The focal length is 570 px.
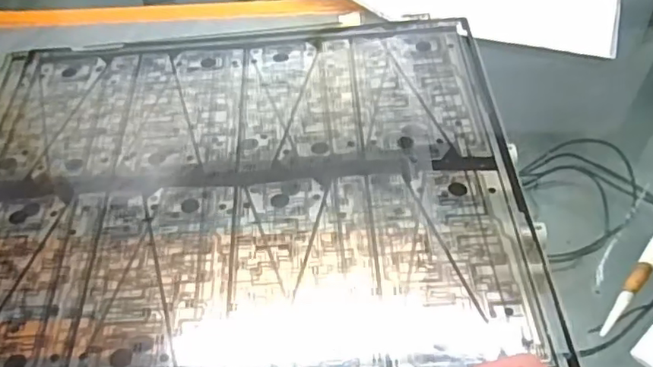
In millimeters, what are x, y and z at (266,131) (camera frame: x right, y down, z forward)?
(-49, -41, 466)

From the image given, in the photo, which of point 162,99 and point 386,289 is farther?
point 162,99

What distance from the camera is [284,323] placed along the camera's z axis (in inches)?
13.82

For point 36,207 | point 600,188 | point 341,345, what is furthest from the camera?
point 600,188

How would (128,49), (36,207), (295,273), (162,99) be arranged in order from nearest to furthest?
(295,273) < (36,207) < (162,99) < (128,49)

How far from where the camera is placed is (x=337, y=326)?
1.143 feet

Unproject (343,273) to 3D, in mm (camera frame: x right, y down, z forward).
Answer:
(11, 60, 373)

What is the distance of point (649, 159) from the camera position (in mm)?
725

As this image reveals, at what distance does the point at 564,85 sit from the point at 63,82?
59.5 centimetres

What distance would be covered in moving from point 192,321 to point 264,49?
283 millimetres

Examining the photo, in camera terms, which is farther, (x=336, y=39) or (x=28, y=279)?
(x=336, y=39)

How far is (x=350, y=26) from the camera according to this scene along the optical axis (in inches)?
22.07

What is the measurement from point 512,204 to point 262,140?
0.646ft

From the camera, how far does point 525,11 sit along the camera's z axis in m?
0.561

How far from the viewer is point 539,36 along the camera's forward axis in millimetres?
537

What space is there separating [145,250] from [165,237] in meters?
0.016

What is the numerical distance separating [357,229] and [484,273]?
0.293 ft

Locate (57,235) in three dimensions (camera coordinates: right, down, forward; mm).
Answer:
(-194, 38, 403)

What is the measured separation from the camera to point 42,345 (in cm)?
34.7

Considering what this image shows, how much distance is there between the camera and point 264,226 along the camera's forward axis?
1.314ft

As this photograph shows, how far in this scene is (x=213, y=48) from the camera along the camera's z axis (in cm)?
54.5

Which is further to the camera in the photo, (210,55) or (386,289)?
(210,55)

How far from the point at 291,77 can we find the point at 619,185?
36.3cm
